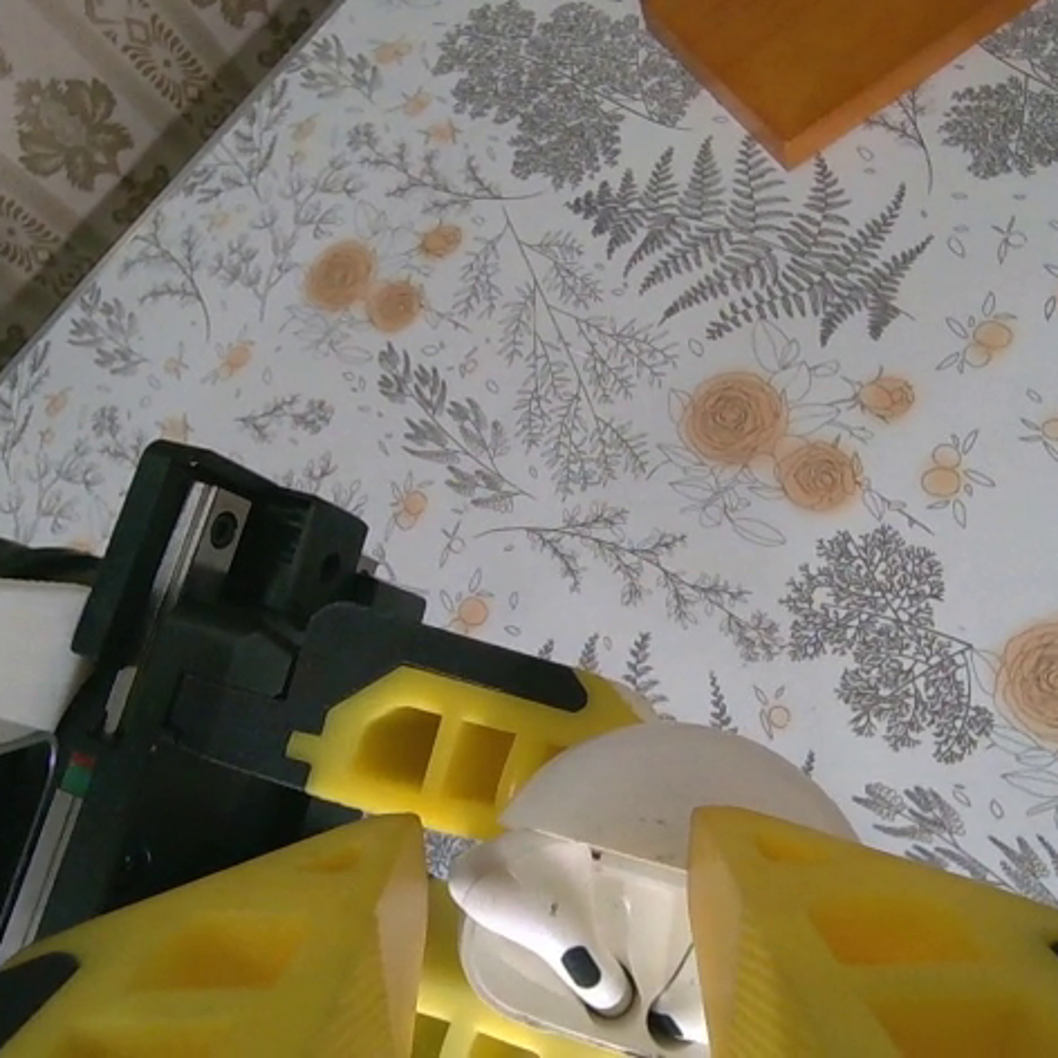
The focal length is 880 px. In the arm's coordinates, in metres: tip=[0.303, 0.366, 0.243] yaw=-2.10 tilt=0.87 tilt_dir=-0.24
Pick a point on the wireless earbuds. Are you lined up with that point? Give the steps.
Wireless earbuds: pixel (541, 929)
Where the gripper would land if lowered straight down: (585, 854)
Offset right in the image ≈ -0.006 m
Offset up in the image ≈ -0.008 m
Image right, in the arm's axes = (cos(yaw), sin(yaw)) = (cos(-2.10), sin(-2.10)) = (-0.505, -0.863)
Image up, in the arm's axes = (-sin(yaw), cos(yaw)) = (0.863, -0.505)
Move = offset right × image right + offset up × image up = -0.006 × (-0.505, -0.863) + (-0.008) × (0.863, -0.505) = (-0.004, 0.009) m
New position = tip + move = (0.303, 0.366) + (-0.004, 0.009) = (0.299, 0.375) m
Distance to move = √((-0.004)² + 0.009²) = 0.010 m
Lined up (within 0.02 m)? 0.010 < 0.02, so yes
